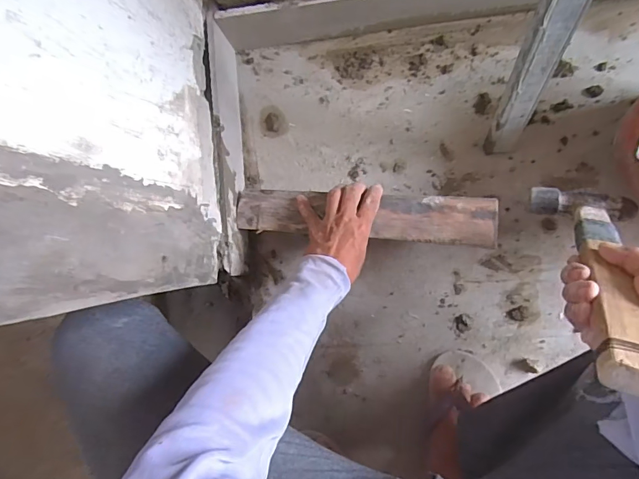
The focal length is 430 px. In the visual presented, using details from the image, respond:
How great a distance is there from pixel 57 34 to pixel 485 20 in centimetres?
56.6

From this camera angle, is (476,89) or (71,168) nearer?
(71,168)

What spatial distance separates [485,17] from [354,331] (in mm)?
486

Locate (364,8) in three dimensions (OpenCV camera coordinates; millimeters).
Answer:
(63, -327, 607)

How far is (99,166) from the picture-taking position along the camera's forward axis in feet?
1.014

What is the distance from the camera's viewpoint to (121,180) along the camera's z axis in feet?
1.094

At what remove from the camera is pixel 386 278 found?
0.628 meters

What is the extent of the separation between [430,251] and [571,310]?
10.18 inches

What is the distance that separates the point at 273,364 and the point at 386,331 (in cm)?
29.5

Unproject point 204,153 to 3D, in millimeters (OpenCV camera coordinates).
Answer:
(-138, -103, 511)

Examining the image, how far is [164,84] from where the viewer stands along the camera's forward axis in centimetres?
42.1

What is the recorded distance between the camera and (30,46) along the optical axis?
25.2 centimetres

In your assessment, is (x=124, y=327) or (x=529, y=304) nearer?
(x=124, y=327)

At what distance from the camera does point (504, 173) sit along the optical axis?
608 millimetres

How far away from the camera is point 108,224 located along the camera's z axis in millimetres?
311

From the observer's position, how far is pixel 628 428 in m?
0.336

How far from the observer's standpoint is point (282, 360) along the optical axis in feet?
1.241

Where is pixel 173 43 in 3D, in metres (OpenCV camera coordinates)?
(-0.154, -0.207, 0.450)

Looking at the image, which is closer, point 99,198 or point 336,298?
point 99,198

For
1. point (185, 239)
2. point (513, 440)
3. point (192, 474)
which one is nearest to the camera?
point (192, 474)

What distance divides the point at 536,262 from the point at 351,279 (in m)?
0.282

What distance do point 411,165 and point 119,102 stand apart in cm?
41.5

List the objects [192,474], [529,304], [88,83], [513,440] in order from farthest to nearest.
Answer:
1. [529,304]
2. [513,440]
3. [88,83]
4. [192,474]
